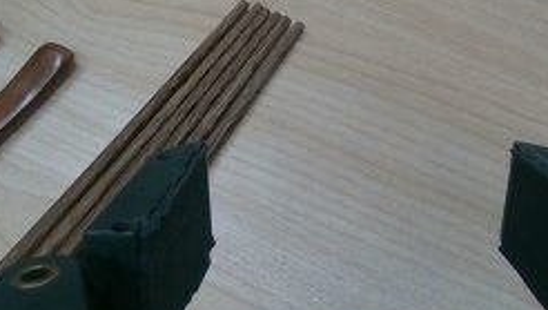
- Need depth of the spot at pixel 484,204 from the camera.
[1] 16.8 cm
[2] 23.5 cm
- [1] 16.8 cm
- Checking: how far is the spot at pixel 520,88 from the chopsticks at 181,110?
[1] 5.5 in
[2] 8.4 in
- [1] 5.5 in
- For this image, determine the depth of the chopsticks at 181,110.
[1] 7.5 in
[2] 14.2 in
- [1] 7.5 in
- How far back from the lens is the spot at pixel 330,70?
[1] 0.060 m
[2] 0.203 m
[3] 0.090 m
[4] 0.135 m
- [2] 0.203 m
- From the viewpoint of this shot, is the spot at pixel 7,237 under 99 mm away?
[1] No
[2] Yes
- [1] No
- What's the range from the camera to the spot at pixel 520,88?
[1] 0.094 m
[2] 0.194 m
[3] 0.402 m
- [2] 0.194 m
